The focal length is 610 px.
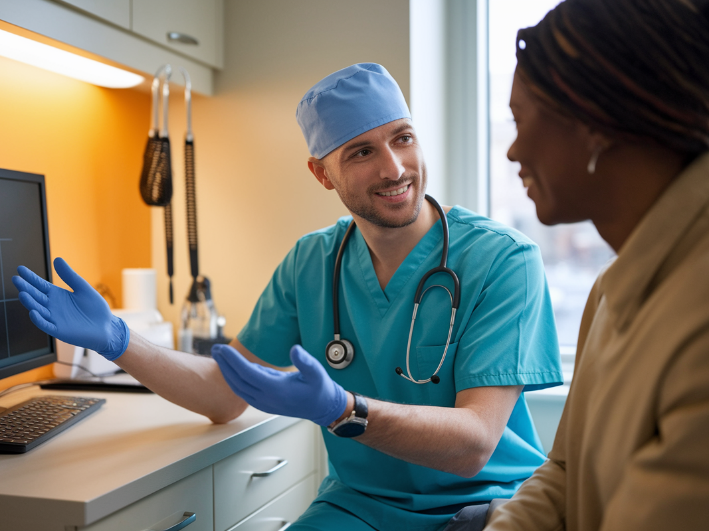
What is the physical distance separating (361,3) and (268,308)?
0.98 meters

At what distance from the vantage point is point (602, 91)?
1.97ft

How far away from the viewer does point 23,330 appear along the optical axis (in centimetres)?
132

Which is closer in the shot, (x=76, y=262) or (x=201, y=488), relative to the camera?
(x=201, y=488)

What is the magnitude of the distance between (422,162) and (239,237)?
0.85 m

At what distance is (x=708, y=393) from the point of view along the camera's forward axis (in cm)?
51

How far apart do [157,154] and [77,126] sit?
0.27 m

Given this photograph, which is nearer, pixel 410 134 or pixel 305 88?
pixel 410 134

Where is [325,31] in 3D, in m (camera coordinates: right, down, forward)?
(-0.09, -0.71, 1.85)

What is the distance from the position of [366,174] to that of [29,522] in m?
0.87

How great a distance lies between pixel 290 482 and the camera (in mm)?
1481

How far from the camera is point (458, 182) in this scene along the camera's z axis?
2161mm

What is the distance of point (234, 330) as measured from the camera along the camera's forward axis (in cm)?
201

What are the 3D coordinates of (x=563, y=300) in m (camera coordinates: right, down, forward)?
(0.73, 0.12, 2.15)

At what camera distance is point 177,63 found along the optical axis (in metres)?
1.81

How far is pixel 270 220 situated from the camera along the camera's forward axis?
1.95 meters

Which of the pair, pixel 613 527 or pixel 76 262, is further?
pixel 76 262

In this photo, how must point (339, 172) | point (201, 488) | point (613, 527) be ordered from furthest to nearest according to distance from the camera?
point (339, 172) → point (201, 488) → point (613, 527)

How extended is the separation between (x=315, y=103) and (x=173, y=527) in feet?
2.89

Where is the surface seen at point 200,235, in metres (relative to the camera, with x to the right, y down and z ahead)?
(-0.52, -0.10, 2.03)

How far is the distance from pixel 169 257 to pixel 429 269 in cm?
94

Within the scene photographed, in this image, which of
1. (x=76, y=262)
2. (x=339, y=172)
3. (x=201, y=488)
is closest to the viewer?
(x=201, y=488)

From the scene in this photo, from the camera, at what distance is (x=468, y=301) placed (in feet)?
4.00
